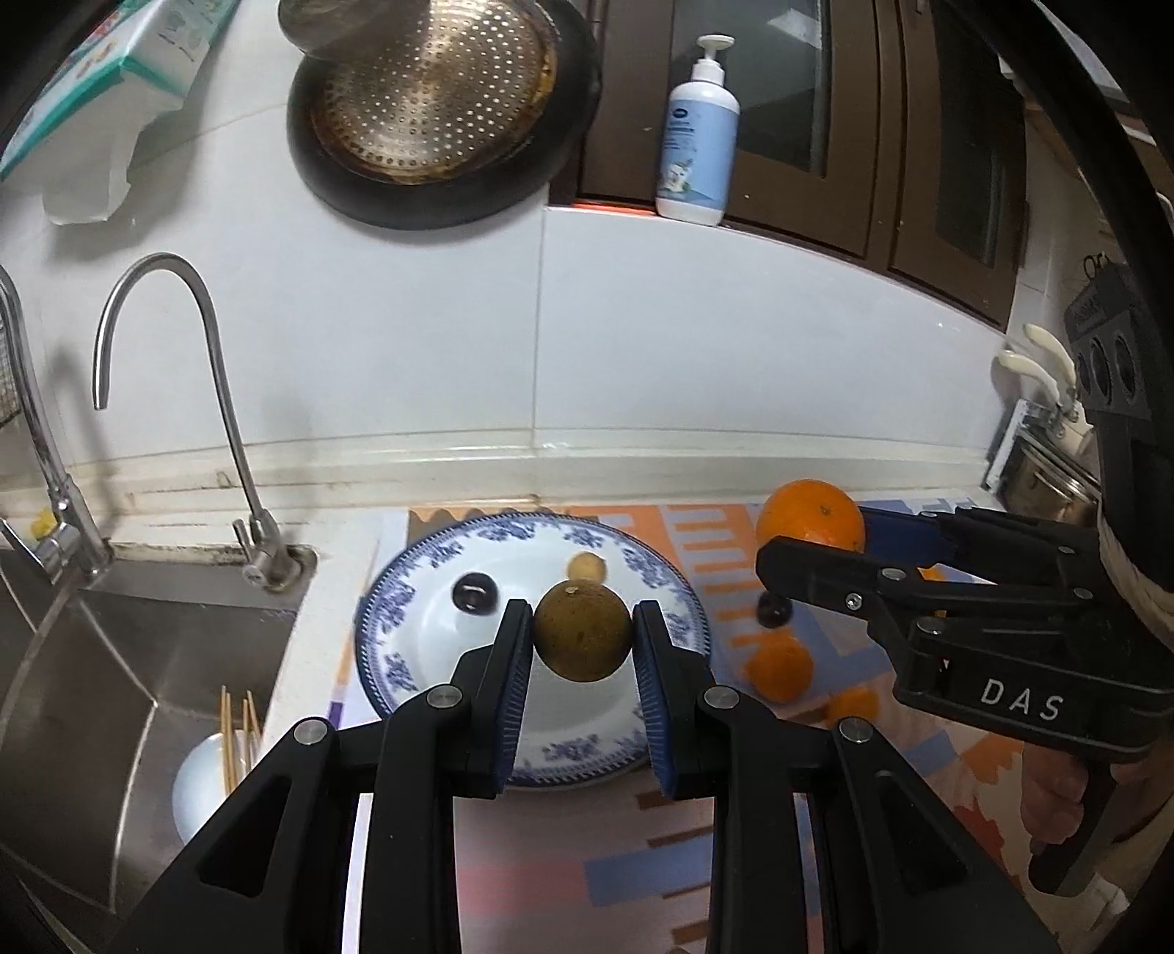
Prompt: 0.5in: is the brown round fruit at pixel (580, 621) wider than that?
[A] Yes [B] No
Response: [A] Yes

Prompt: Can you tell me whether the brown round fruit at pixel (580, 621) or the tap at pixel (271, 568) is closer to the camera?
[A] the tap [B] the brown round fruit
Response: [B] the brown round fruit

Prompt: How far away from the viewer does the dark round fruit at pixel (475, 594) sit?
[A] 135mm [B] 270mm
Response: [B] 270mm

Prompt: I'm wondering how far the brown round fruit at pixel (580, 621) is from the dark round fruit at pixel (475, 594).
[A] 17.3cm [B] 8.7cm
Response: [A] 17.3cm

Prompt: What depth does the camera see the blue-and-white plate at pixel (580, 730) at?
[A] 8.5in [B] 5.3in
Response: [A] 8.5in

